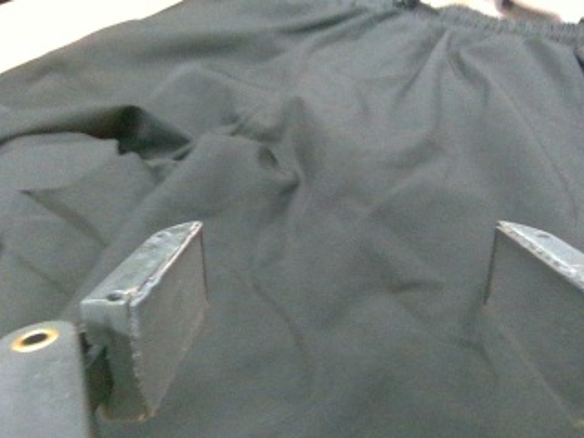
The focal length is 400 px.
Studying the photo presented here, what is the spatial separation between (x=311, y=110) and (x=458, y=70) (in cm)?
12.0

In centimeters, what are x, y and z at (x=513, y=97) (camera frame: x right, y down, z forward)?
(15.8, -8.6, 27.2)

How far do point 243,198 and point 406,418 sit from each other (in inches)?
5.69

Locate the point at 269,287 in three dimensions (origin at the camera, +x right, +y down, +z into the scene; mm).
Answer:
(-11, 35, 204)

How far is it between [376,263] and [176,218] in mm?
115

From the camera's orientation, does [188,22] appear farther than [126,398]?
Yes

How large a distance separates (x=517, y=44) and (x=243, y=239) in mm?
270

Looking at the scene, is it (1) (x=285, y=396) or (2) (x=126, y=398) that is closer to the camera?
(2) (x=126, y=398)

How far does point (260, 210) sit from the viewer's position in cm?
23.3

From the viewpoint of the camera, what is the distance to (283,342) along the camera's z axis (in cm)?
18.6

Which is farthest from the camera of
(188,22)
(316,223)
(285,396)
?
(188,22)

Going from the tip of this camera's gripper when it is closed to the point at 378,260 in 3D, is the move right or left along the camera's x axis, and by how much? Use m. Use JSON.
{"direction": "right", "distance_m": 0.031}

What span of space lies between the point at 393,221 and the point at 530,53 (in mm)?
199

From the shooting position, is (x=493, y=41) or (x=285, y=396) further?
(x=493, y=41)

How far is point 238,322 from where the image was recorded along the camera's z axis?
195 millimetres

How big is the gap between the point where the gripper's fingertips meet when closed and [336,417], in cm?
9.3

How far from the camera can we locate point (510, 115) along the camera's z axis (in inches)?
10.19

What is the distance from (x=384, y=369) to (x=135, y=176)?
18.2cm

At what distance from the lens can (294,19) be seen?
37.8 centimetres

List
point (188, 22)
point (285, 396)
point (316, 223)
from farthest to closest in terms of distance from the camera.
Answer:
point (188, 22) → point (316, 223) → point (285, 396)

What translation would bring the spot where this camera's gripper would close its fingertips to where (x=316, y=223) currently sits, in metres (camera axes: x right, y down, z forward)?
(-0.001, -0.004, 0.113)

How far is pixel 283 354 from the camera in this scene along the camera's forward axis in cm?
18.2

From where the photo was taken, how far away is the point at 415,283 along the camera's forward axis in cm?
19.7

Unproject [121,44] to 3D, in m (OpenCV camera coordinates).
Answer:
(-0.148, -0.152, 0.352)

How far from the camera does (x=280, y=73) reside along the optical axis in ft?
1.037

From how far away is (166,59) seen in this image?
341 mm

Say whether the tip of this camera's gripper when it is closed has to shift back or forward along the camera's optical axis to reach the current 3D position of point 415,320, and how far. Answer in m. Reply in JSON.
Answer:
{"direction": "forward", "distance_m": 0.074}
